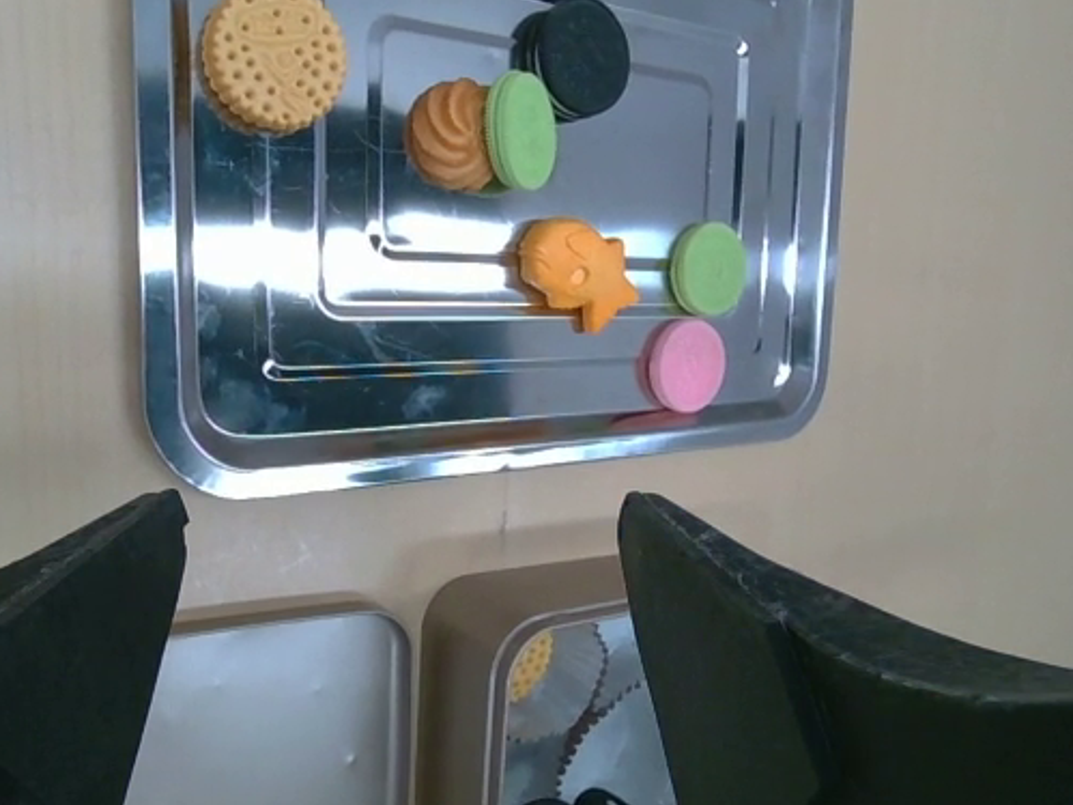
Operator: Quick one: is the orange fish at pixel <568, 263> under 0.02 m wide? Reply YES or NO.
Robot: NO
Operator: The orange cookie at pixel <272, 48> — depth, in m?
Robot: Estimated at 0.277 m.
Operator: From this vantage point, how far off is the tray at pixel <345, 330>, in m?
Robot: Its depth is about 0.316 m.
